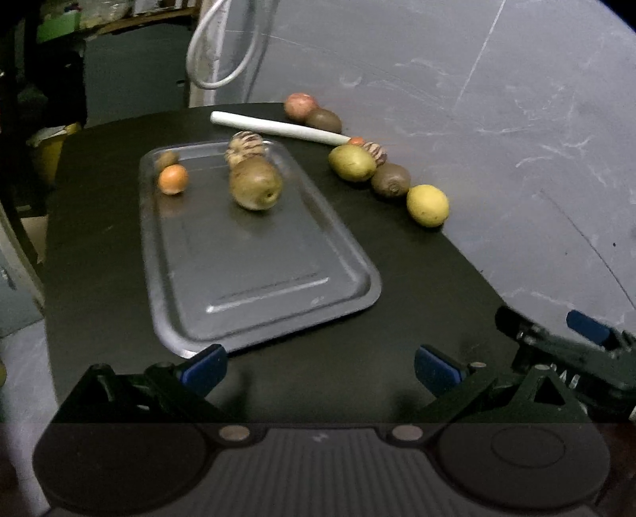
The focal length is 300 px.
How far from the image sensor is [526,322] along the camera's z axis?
0.160m

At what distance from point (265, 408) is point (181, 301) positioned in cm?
10.8

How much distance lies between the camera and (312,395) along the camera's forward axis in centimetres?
20.5

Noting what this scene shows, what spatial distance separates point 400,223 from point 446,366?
287 millimetres

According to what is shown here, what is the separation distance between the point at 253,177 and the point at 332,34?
1.226 ft

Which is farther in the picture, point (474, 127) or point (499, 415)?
point (474, 127)

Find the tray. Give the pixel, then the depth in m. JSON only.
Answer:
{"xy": [254, 278], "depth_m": 0.257}

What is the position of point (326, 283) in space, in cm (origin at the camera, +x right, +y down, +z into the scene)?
(0.4, 0.7, 27.4)

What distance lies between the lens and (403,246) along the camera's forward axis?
34.3 centimetres

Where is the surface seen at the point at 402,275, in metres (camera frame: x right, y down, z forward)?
(0.086, -0.001, 0.311)

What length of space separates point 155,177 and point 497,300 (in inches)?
17.98

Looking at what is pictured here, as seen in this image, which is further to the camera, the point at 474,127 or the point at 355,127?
the point at 355,127

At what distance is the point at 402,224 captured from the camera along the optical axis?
1.218 ft

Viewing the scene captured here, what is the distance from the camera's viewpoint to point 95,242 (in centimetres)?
22.8

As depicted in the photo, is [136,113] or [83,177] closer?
[83,177]

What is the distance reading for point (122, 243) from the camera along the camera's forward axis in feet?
0.779

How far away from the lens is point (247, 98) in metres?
0.696

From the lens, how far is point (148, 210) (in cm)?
25.2
